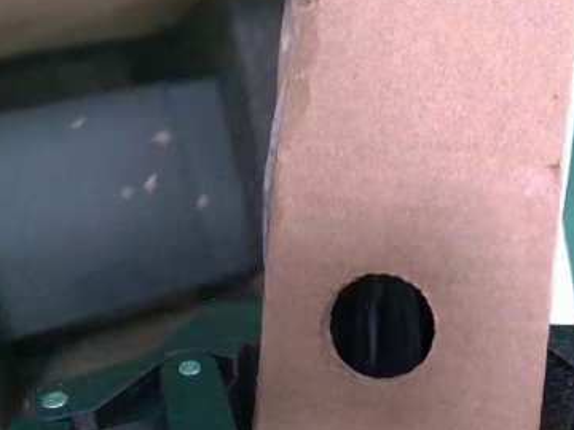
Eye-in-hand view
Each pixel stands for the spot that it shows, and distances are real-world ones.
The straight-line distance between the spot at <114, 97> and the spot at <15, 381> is 22.3 cm.
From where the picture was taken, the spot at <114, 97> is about 55.3 cm away.
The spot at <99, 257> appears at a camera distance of 55.5 cm.
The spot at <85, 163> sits 54.9 cm from the camera.
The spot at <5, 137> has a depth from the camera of 53.4 cm.
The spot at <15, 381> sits 50.0 cm from the camera.
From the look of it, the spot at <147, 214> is 56.2 cm from the camera.
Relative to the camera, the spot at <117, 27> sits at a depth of 52.8 cm.
